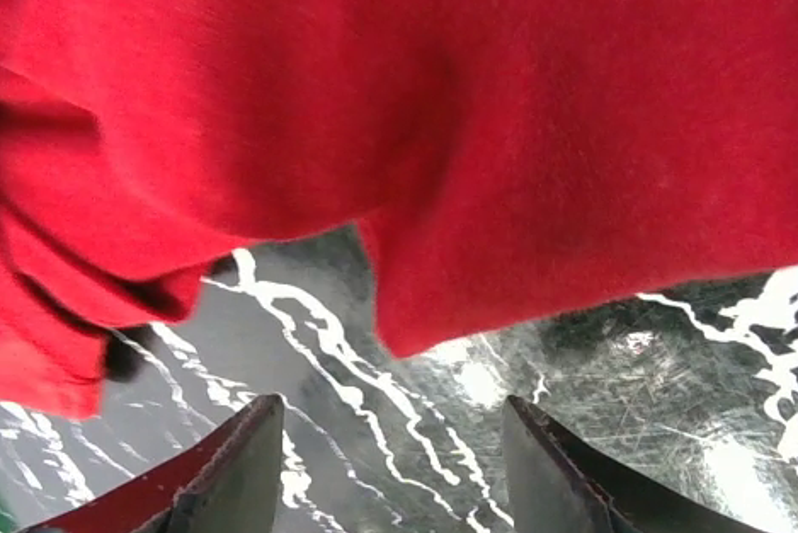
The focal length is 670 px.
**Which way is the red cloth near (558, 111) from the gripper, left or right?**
Right.

